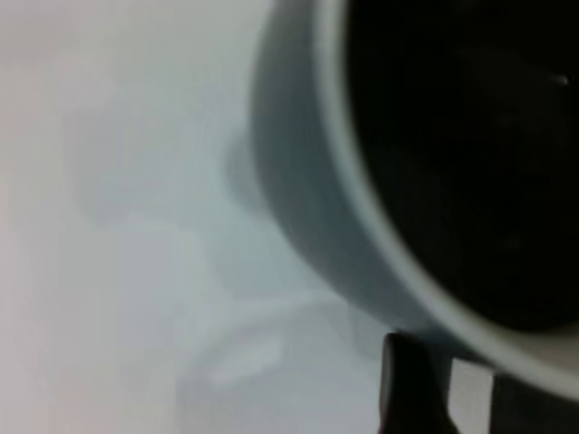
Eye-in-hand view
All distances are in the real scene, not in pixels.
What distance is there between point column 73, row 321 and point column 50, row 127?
I'd say 5.7 cm.

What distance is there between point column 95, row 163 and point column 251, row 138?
I'd say 4.6 cm.

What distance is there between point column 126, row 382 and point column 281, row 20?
I'd say 11.9 cm.

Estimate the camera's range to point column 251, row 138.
Approximately 16.7 cm.

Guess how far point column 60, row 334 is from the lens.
16.4 cm.

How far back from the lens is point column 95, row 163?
Approximately 16.2 cm.

